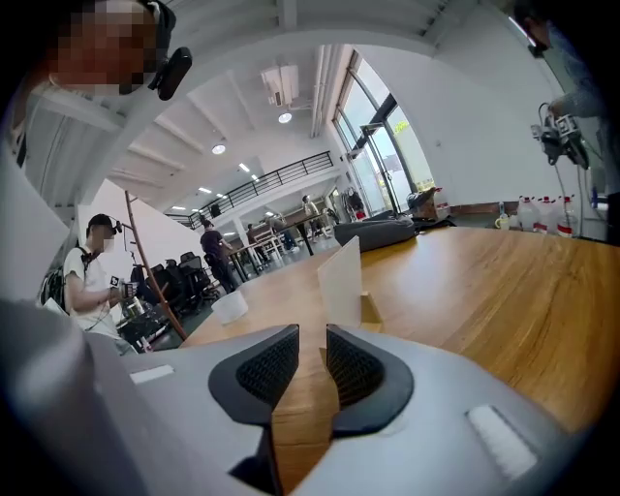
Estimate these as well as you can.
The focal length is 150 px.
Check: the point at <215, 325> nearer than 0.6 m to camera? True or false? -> true
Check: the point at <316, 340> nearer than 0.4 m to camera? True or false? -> true
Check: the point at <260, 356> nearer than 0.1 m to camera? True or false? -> true
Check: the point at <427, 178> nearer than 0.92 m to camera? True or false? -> false
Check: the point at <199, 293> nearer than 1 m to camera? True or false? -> false
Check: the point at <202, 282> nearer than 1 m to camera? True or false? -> false
